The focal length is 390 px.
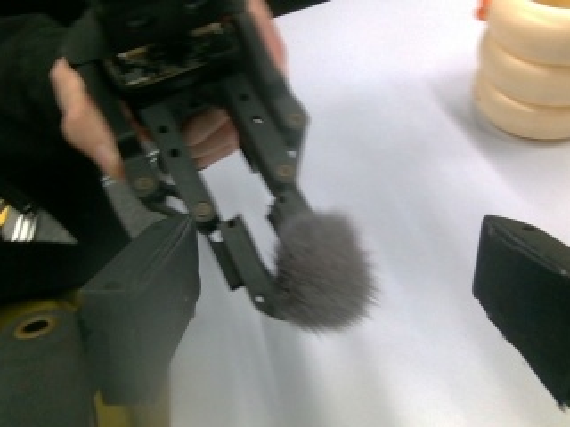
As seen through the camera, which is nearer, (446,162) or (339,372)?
(339,372)

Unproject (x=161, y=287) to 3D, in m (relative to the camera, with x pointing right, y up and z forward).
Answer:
(-0.024, -0.014, 0.076)

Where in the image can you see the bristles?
(323, 267)

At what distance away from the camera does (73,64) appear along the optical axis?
147 millimetres

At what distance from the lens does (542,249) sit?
2.85 inches

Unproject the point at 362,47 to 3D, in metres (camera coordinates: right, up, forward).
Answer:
(0.083, 0.178, 0.408)

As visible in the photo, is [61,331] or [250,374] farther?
[250,374]

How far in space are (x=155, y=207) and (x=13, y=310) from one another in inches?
11.65

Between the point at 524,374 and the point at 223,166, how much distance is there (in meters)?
0.274

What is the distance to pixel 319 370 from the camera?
23.0 centimetres

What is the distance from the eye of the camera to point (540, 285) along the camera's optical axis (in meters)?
0.071

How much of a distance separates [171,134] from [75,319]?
0.311 feet

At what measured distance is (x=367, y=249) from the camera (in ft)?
0.878

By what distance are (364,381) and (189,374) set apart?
11.1cm

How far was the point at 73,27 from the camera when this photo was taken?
0.152 meters

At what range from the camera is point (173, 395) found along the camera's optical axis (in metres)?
0.246

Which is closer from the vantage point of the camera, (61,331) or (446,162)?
(61,331)

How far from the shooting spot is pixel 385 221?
277 millimetres
